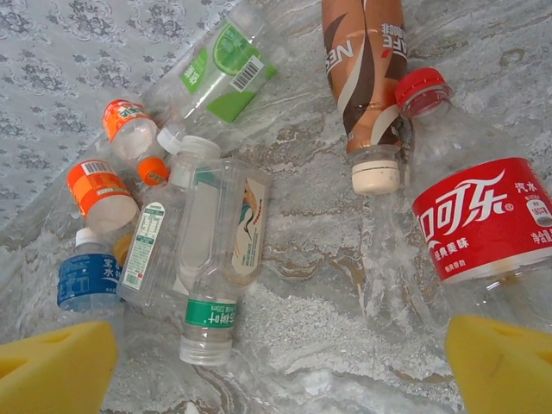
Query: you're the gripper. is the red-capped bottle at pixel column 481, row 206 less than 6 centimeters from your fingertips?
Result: no
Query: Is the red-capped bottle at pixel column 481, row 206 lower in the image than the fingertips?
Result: no
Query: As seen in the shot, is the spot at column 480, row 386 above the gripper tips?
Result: no
